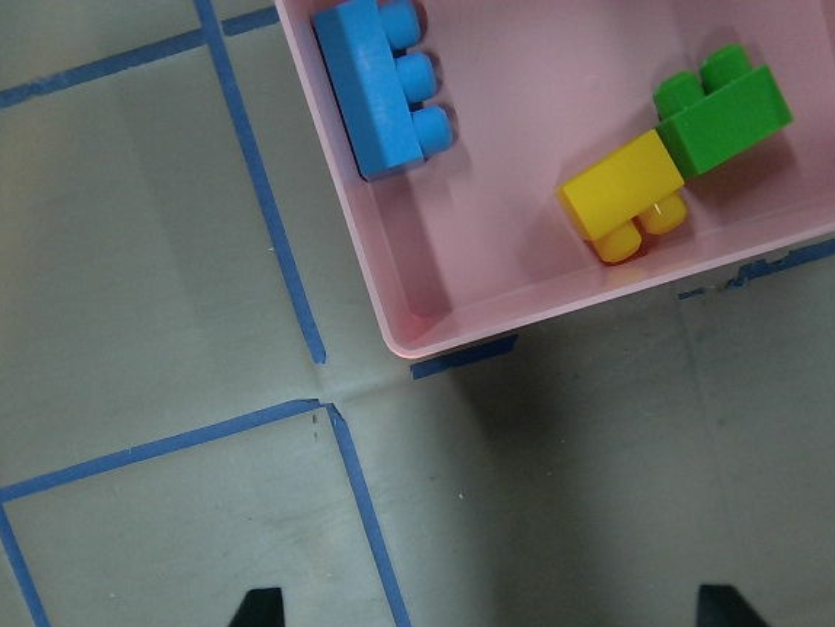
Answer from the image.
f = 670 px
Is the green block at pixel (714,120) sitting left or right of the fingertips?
right
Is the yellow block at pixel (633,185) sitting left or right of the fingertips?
right
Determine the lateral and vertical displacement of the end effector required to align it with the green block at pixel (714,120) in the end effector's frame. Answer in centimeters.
right: 14.5, up: 16.5
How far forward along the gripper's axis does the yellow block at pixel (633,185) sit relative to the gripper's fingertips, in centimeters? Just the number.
25.6
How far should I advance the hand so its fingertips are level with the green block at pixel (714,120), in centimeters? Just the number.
25.5
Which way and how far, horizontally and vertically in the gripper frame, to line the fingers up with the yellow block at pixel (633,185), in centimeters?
right: 9.9, up: 12.8
